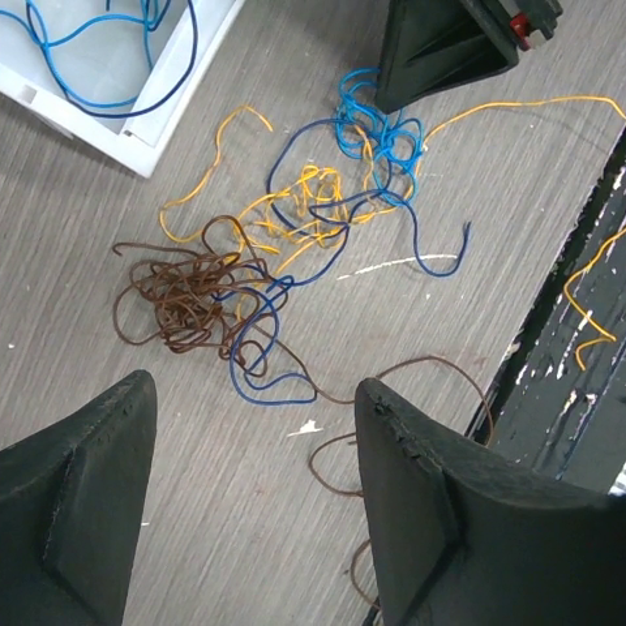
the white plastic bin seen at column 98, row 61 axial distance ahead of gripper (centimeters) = 22.7
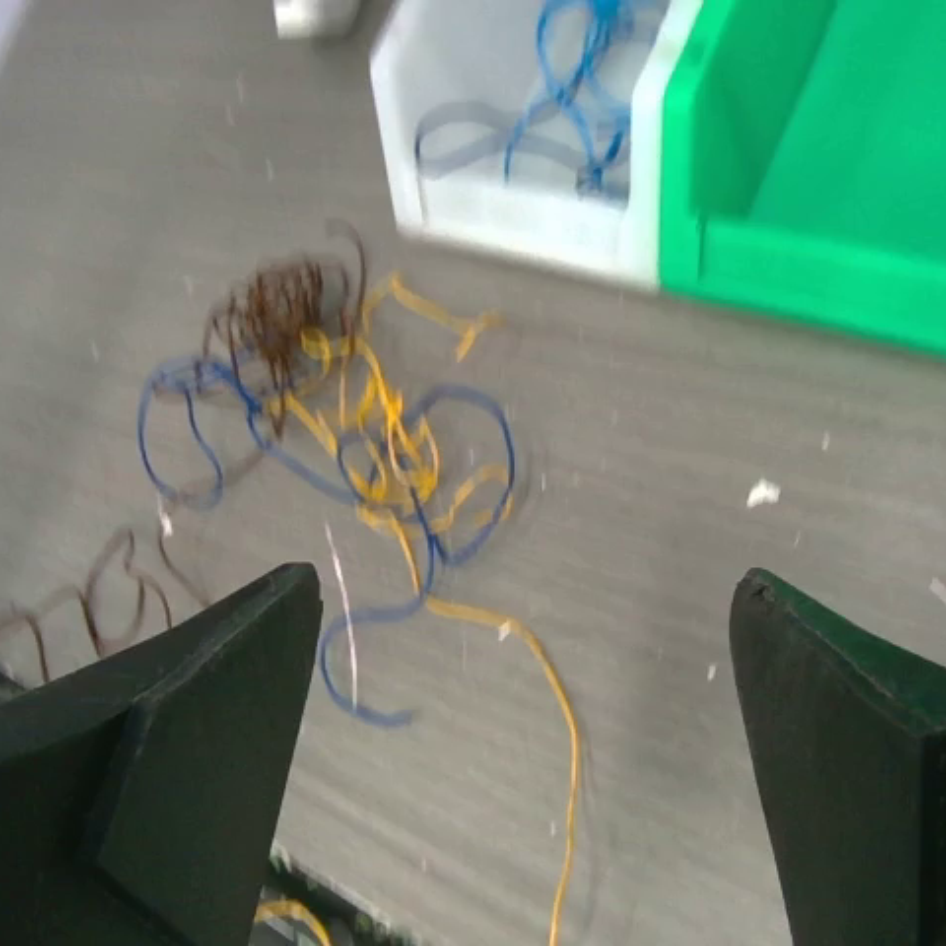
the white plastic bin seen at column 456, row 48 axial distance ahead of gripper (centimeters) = 26.2
